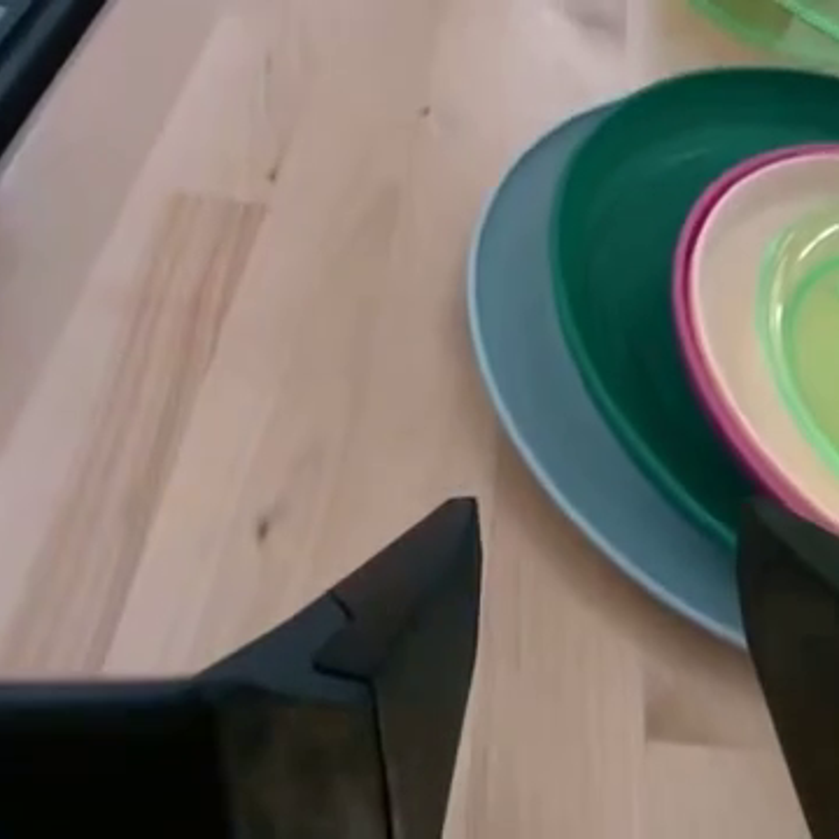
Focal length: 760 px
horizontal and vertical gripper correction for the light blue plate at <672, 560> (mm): right 28, down 56
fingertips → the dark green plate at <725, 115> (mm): 255
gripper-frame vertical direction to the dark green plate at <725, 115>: up
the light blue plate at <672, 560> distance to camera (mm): 214
